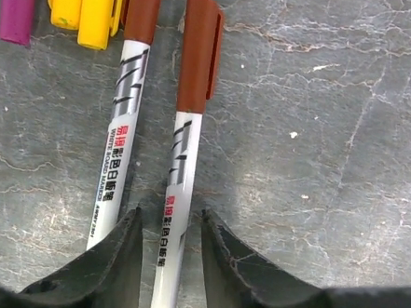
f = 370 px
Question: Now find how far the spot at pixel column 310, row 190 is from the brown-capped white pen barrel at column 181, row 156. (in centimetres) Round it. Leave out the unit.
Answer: 6

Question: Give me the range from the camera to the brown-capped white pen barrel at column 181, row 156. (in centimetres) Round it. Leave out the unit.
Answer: 14

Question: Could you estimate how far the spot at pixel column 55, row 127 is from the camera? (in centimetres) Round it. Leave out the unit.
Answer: 14

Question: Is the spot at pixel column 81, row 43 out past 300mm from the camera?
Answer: No

